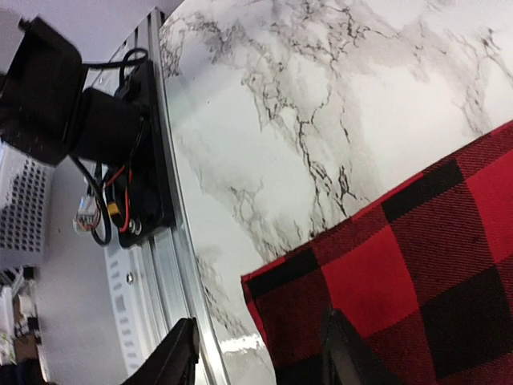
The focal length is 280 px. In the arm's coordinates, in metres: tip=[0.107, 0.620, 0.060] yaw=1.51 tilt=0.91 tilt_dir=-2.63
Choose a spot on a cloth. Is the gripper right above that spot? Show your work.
Cloth: pixel (415, 269)
Where the gripper would land: (297, 314)
Error right in the picture ≈ 0.057 m
Error up in the picture ≈ 0.018 m
Picture right, in the arm's axes = (cos(yaw), sin(yaw)) = (cos(1.51), sin(1.51)) = (0.061, 0.998)
Picture up, in the arm's axes = (-sin(yaw), cos(yaw)) = (-0.998, 0.061)
Move = error right × picture right + error up × picture up = 0.057 × (0.061, 0.998) + 0.018 × (-0.998, 0.061) = (-0.014, 0.058) m
Goal = tip + move = (0.107, 0.620) + (-0.014, 0.058) = (0.093, 0.678) m
Distance to move = √((-0.014)² + 0.058²) = 0.060 m
Lined up (within 0.02 m)? 0.060 ≥ 0.02, so no
